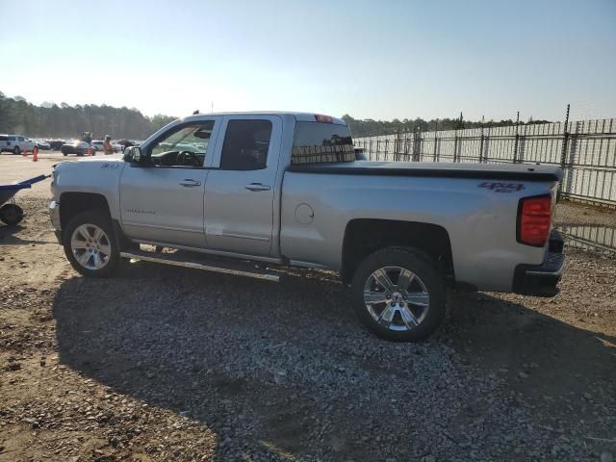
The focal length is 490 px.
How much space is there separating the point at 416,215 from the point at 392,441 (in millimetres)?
1880

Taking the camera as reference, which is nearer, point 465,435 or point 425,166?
point 465,435

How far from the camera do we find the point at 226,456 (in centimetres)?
282

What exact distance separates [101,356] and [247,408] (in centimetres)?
151

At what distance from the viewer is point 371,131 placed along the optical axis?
39094mm

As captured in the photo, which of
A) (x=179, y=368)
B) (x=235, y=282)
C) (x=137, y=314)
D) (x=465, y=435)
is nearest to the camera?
(x=465, y=435)

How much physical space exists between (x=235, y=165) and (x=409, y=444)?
3.31 meters

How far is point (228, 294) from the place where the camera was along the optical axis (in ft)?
18.6

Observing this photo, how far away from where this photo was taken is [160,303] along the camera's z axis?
5.31 meters

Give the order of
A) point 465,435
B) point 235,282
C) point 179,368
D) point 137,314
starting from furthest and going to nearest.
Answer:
point 235,282
point 137,314
point 179,368
point 465,435

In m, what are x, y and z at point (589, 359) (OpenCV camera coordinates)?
(2.38, 1.09, 4.16)

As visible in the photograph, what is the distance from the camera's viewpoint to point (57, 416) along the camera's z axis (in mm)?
3207

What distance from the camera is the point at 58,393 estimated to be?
137 inches

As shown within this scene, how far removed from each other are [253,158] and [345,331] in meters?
2.01

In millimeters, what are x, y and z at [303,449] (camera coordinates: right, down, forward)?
(-26, 1297, 2910)

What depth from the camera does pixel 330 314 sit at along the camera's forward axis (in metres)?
5.11

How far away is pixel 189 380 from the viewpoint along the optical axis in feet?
12.1

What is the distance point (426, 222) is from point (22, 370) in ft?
11.3

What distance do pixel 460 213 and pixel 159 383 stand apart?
2692mm

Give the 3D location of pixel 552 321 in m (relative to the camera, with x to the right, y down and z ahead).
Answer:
(2.50, 0.93, 5.01)

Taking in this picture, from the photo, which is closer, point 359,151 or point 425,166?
point 425,166

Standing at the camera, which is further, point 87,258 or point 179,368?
point 87,258

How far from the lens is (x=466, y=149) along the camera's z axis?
69.7 feet
